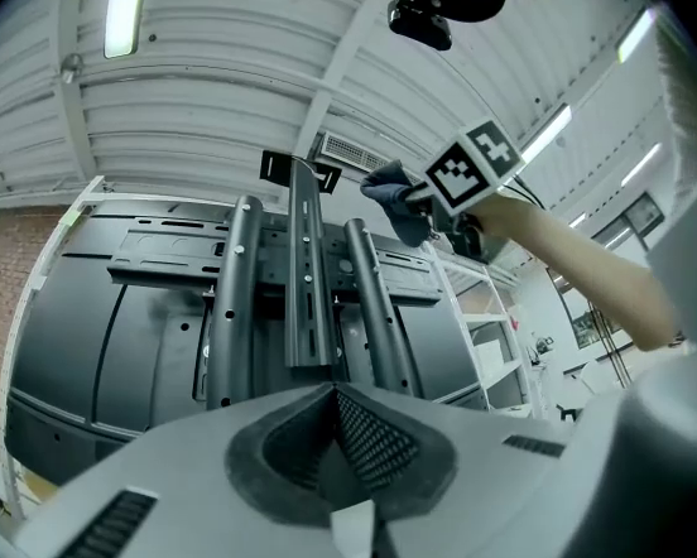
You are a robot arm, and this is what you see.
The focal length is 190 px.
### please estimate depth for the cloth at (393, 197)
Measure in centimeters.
27.1 centimeters

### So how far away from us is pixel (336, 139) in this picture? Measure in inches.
48.4 inches

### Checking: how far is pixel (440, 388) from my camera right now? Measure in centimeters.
40.1 centimeters

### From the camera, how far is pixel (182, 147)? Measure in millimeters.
1096 millimeters

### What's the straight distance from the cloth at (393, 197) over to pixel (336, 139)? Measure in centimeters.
132.3 centimeters

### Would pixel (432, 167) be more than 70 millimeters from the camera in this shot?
Yes

